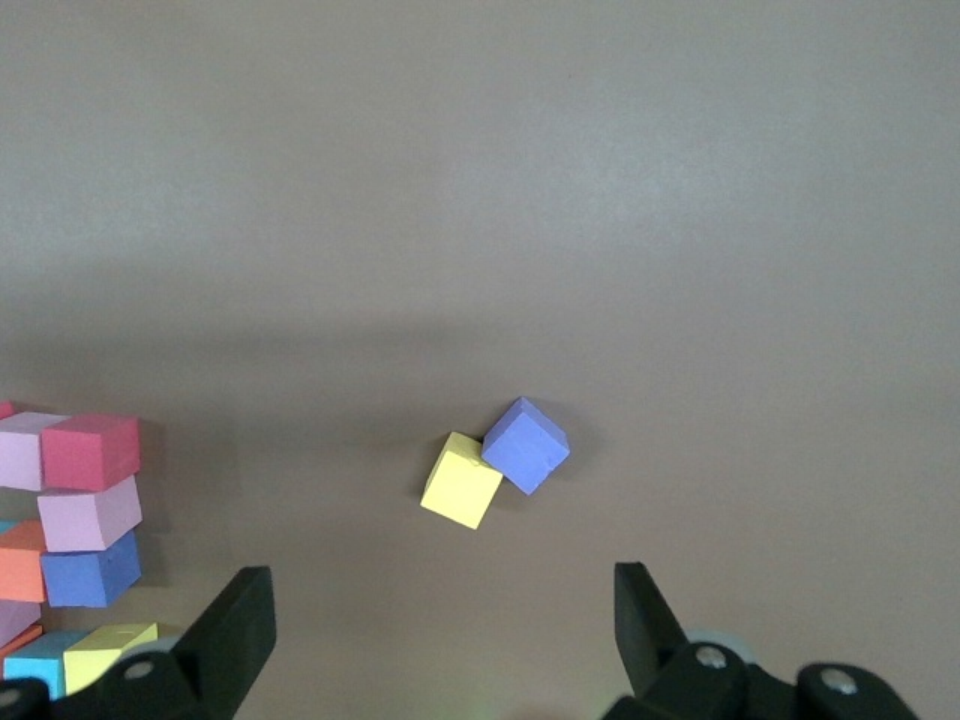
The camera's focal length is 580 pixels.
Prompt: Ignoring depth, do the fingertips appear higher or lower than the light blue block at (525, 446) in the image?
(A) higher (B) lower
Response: (B) lower

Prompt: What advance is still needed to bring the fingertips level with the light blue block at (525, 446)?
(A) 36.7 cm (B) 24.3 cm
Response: (A) 36.7 cm

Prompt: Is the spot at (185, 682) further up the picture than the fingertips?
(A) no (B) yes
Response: (A) no

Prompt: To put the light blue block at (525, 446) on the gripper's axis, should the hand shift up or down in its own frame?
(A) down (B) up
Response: (A) down

